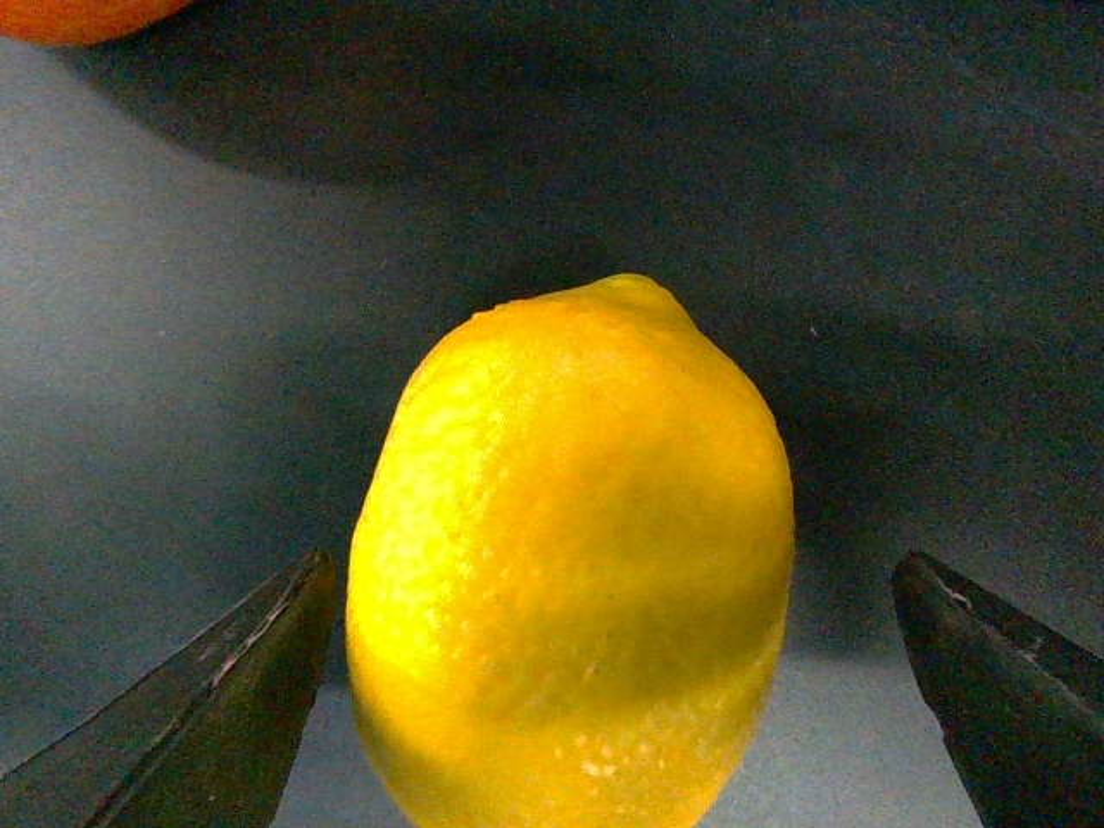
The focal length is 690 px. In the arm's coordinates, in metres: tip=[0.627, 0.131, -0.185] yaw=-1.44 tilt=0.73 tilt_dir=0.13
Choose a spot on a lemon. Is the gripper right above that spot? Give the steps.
Lemon: pixel (570, 552)
Spot straight below the gripper: (606, 576)
Error right in the image ≈ -0.007 m
Error up in the image ≈ 0.003 m
Image right, in the arm's axes = (cos(yaw), sin(yaw)) = (cos(-1.44), sin(-1.44)) = (0.130, -0.991)
Image up, in the arm's axes = (-sin(yaw), cos(yaw)) = (0.991, 0.130)
Move = error right × image right + error up × image up = -0.007 × (0.130, -0.991) + 0.003 × (0.991, 0.130) = (0.002, 0.007) m
Target = tip + move = (0.627, 0.131) + (0.002, 0.007) = (0.629, 0.138) m
Distance to move = √(0.002² + 0.007²) = 0.007 m
Lined up (within 0.02 m)? 0.007 < 0.02, so yes
